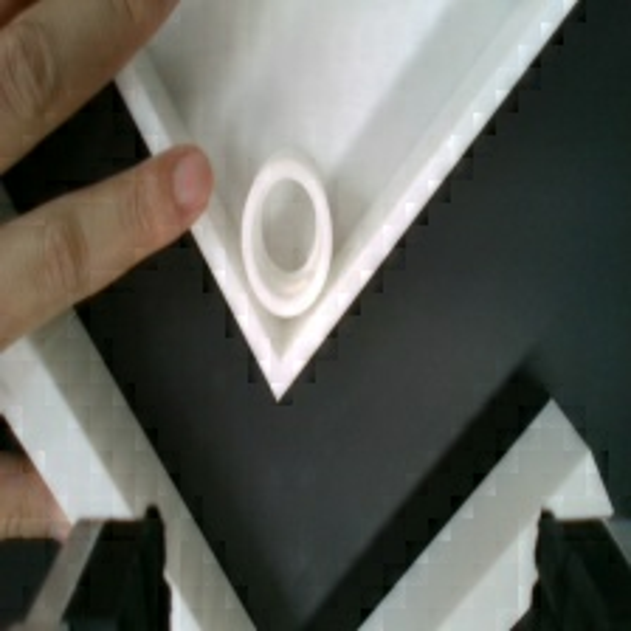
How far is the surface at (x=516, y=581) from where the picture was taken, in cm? It's roughly 18.5cm from the lens.
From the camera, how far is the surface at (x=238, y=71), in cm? Roughly 17.3cm.
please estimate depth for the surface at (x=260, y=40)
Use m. About 0.171m from the camera.
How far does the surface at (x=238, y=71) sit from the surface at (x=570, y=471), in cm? approx 16.0cm
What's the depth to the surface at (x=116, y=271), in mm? The surface at (x=116, y=271) sits about 136mm away.
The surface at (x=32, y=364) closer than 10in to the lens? Yep.
